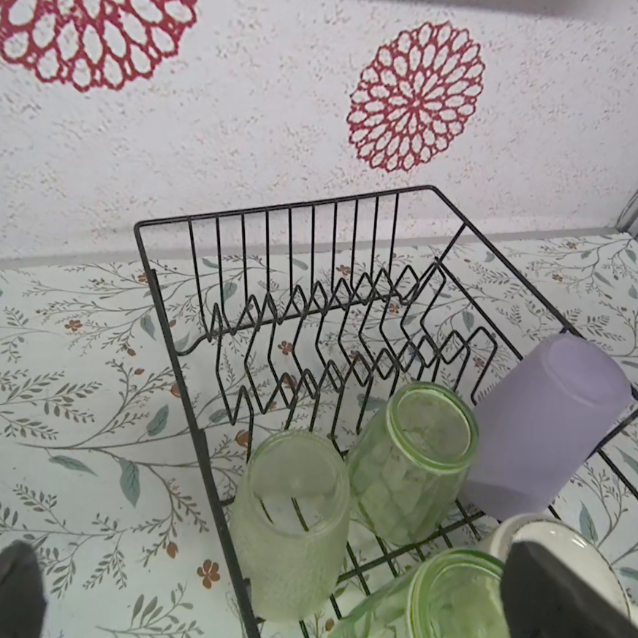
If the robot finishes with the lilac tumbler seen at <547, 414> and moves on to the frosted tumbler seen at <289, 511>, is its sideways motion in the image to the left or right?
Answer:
left
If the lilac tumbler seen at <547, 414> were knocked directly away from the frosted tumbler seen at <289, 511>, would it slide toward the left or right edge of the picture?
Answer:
right
